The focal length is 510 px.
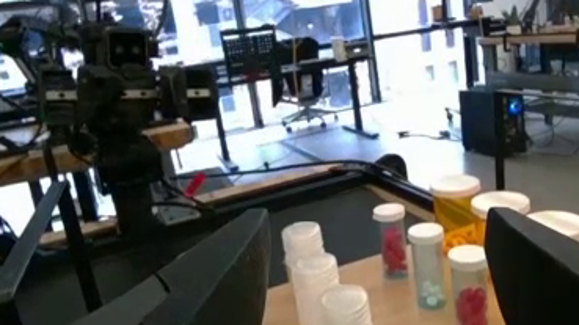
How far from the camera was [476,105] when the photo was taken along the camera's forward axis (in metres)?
3.800

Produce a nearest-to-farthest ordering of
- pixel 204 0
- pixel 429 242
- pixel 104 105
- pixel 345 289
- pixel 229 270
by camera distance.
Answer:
pixel 229 270
pixel 345 289
pixel 429 242
pixel 104 105
pixel 204 0

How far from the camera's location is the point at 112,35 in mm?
585

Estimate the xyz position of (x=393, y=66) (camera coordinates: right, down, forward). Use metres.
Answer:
(0.826, -0.757, 3.972)

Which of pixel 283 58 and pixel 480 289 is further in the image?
pixel 283 58

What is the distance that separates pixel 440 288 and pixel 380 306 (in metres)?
0.056

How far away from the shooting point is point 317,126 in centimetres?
393.4

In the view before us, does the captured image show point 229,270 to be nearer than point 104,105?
Yes

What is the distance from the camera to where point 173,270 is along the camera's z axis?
80mm

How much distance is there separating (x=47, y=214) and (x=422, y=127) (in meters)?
3.943

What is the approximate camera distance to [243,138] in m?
3.825

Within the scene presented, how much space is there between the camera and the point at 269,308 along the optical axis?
18.35 inches

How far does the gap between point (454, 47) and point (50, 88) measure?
3.900 m

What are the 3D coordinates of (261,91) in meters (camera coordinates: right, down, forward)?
(-0.199, -0.529, 3.852)

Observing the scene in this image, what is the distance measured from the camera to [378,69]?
3.952m

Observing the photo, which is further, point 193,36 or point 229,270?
point 193,36

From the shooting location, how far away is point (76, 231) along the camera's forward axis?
1.300ft

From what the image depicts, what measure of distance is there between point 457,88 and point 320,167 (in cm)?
343.7

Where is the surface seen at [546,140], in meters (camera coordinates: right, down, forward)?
(2.027, -0.172, 3.830)

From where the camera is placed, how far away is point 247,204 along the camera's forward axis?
2.736 ft

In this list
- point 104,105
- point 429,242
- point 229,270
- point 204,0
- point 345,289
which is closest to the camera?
point 229,270

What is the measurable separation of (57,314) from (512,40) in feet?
10.239

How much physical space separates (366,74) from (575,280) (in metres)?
4.000
